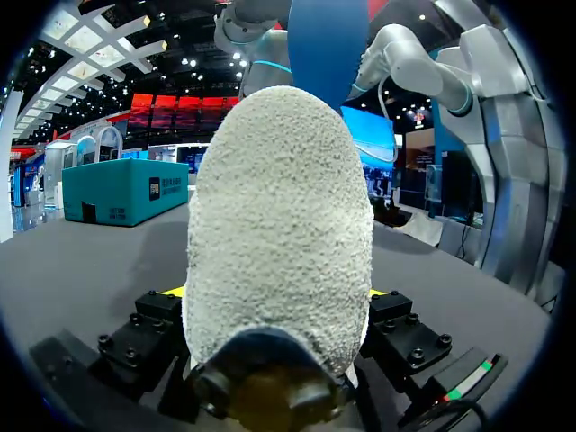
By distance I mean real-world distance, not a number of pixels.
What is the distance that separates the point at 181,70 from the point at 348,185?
6.528m

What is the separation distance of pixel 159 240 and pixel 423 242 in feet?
1.652

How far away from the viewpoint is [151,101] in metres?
4.308

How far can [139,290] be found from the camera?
13.3cm

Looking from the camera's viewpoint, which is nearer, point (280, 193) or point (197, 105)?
point (280, 193)

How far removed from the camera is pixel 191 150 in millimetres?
5135

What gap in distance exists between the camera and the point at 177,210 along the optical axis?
1.640 ft

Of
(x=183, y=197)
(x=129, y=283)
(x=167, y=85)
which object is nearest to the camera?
(x=129, y=283)

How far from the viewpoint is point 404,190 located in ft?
13.270

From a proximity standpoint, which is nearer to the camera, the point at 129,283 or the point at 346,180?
the point at 346,180

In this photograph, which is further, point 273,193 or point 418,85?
point 418,85

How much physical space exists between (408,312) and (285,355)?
60mm

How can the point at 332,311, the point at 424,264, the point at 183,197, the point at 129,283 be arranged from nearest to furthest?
1. the point at 332,311
2. the point at 129,283
3. the point at 424,264
4. the point at 183,197

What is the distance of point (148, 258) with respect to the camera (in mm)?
197

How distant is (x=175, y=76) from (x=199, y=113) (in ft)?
5.323

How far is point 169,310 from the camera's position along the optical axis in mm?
59

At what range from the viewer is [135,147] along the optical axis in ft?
14.733

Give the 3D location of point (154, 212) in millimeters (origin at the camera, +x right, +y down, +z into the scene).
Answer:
(-315, -7, 397)

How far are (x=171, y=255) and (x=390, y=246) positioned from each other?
13.88 inches

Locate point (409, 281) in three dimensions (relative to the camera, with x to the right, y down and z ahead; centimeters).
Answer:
(15.2, 7.8, 18.0)

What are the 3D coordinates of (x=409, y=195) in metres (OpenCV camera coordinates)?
(3.127, -0.483, 3.870)

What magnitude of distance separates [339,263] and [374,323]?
3.9 centimetres

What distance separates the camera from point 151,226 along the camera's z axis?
0.330 m
